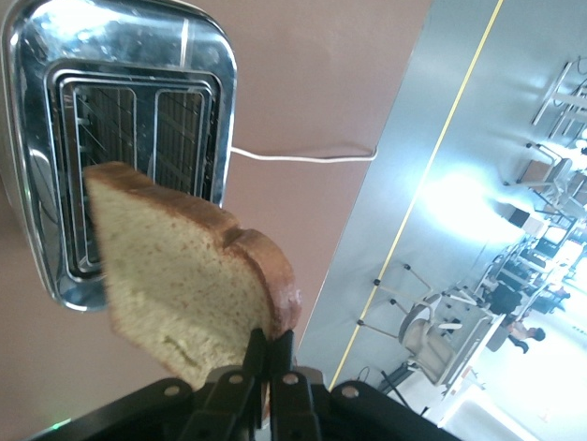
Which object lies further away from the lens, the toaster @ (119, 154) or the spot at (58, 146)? the toaster @ (119, 154)
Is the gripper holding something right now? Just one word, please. Yes
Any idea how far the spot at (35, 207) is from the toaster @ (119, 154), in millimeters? 69 millimetres
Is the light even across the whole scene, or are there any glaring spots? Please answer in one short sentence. The light is uneven, with a bright glare reflecting off the grey floor.
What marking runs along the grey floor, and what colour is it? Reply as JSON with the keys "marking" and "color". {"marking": "line", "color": "yellow"}
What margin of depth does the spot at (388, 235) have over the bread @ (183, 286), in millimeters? 2922 millimetres
